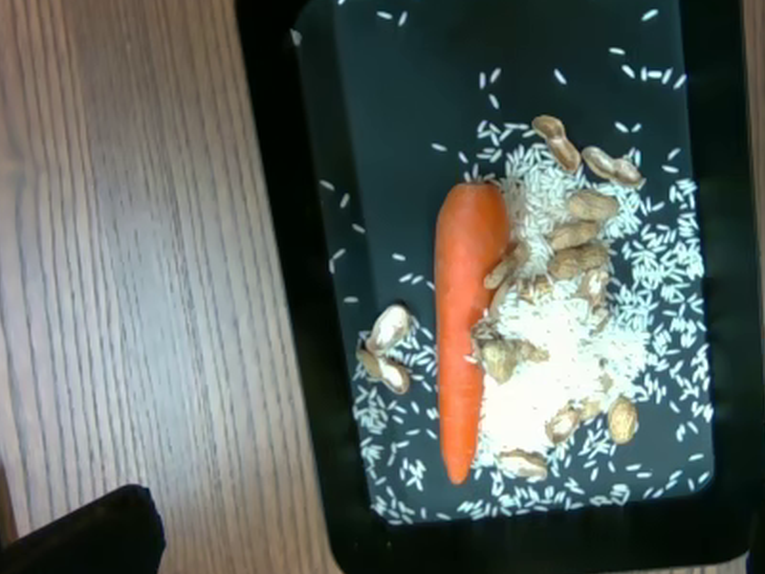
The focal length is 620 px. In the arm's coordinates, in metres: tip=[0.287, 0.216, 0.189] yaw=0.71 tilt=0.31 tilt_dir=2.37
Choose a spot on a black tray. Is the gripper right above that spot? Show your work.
Black tray: at (303, 243)
Spot straight below the gripper: (466, 326)
Gap right in the image ≈ -0.076 m
Gap up in the image ≈ 0.033 m
Image right, in the arm's axes = (cos(yaw), sin(yaw)) = (cos(0.71), sin(0.71)) = (0.758, 0.652)
Image up, in the arm's axes = (-sin(yaw), cos(yaw)) = (-0.652, 0.758)
Move = gap right × image right + gap up × image up = -0.076 × (0.758, 0.652) + 0.033 × (-0.652, 0.758) = (-0.079, -0.025) m
Target = tip + move = (0.287, 0.216) + (-0.079, -0.025) = (0.208, 0.191) m
Distance to move = √((-0.079)² + (-0.025)²) = 0.083 m
Lined up (within 0.02 m)? 0.083 ≥ 0.02, so no
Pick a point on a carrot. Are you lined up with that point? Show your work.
Carrot: at (461, 330)
Spot straight below the gripper: (466, 326)
Gap right in the image ≈ -0.003 m
Gap up in the image ≈ -0.002 m
Image right, in the arm's axes = (cos(yaw), sin(yaw)) = (cos(0.71), sin(0.71)) = (0.758, 0.652)
Image up, in the arm's axes = (-sin(yaw), cos(yaw)) = (-0.652, 0.758)
Move = gap right × image right + gap up × image up = -0.003 × (0.758, 0.652) + (-0.002) × (-0.652, 0.758) = (-0.001, -0.003) m
Target = tip + move = (0.287, 0.216) + (-0.001, -0.003) = (0.286, 0.213) m
Distance to move = √((-0.001)² + (-0.003)²) = 0.003 m
Lined up (within 0.02 m)? 0.003 < 0.02, so yes
